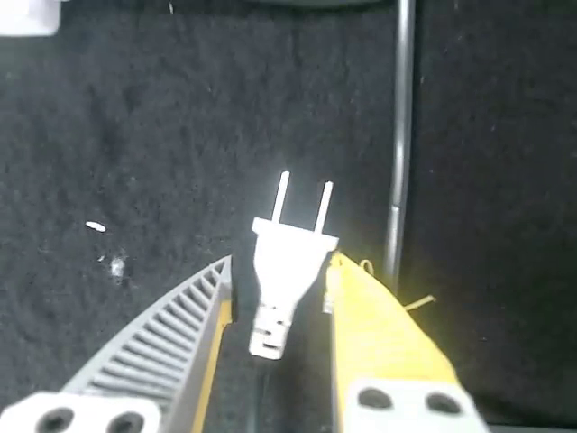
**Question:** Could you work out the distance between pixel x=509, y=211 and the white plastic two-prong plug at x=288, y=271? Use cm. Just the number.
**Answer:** 6.4

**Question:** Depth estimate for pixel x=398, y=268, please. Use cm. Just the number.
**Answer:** 12.2

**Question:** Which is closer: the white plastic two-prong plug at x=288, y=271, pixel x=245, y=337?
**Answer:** white plastic two-prong plug at x=288, y=271

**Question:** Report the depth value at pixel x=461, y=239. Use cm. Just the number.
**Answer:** 11.8

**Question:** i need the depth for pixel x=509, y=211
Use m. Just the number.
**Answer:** 0.115

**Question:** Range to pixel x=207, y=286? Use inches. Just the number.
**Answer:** 4.3

